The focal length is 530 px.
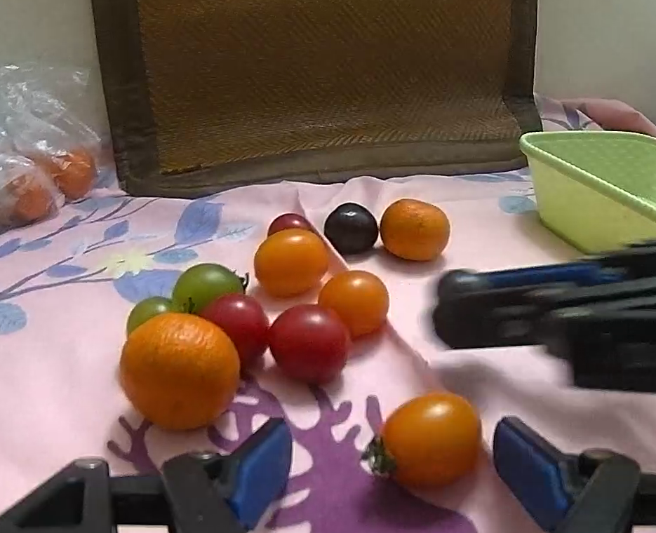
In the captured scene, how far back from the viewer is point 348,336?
0.624ft

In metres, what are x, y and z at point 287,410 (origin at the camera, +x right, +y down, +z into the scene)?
(-0.015, 0.051, 0.181)

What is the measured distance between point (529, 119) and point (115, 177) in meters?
0.371

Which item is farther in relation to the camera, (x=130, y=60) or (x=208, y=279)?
(x=130, y=60)

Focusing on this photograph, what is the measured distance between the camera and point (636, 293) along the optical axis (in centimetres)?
11.2

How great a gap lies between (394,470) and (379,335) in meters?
0.075

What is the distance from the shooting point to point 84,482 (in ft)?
0.272

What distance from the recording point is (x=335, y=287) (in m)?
0.208

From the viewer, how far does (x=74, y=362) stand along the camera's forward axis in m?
0.200

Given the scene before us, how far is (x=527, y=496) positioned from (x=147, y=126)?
0.381m

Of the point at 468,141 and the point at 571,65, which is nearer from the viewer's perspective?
the point at 468,141

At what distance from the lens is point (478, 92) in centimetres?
45.0

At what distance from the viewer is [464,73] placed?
43.6cm

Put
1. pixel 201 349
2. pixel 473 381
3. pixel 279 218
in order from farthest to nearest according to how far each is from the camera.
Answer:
pixel 279 218, pixel 473 381, pixel 201 349

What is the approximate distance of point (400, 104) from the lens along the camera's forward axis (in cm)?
43.5

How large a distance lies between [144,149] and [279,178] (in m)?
0.119

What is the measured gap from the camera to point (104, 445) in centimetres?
16.4

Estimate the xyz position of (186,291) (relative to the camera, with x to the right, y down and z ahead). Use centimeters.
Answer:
(-5.7, 0.9, 20.5)

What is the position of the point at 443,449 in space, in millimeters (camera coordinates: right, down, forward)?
(33, 53, 142)

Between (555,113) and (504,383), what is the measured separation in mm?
393

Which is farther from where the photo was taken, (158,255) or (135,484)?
(158,255)

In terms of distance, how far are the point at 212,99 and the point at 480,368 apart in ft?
0.991

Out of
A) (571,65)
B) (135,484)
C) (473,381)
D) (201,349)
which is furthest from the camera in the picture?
(571,65)
